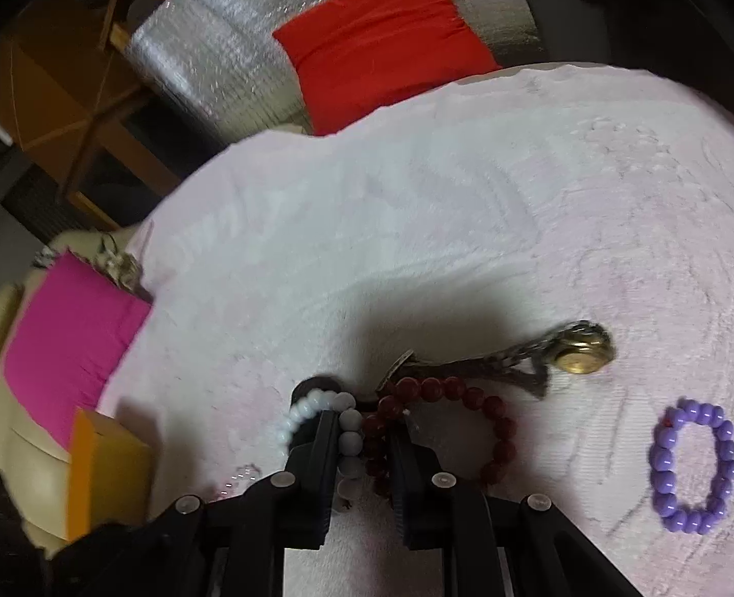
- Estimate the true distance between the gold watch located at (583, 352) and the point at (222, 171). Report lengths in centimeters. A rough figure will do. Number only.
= 60
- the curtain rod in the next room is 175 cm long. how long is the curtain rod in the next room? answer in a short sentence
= the curtain rod is 175 cm long.
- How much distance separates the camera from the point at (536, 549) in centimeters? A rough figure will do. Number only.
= 4
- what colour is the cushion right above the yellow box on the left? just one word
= pink
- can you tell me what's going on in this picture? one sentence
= a black gripper is reaching down over beaded bracelets and a gold watch on a pale cloth-covered surface, with cushions in the background.
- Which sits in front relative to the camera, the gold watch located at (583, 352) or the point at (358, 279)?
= gold watch located at (583, 352)
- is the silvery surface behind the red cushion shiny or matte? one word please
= shiny
